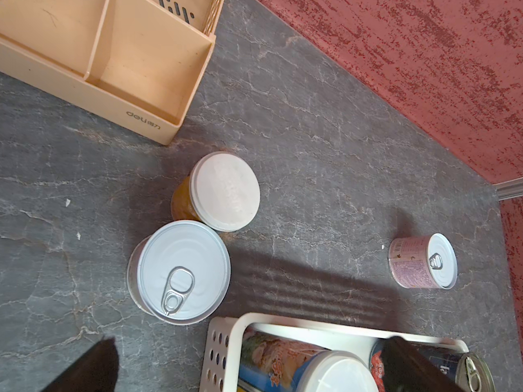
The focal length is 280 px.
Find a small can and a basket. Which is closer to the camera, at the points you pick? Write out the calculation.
Small can: at (422, 259), depth ≈ 39.5 cm
Basket: at (115, 69), depth ≈ 28.2 cm
Depths: 28.2 < 39.5
Closer to the camera: basket
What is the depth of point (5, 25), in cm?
22.2
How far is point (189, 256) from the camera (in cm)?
22.4
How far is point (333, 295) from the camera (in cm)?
36.6
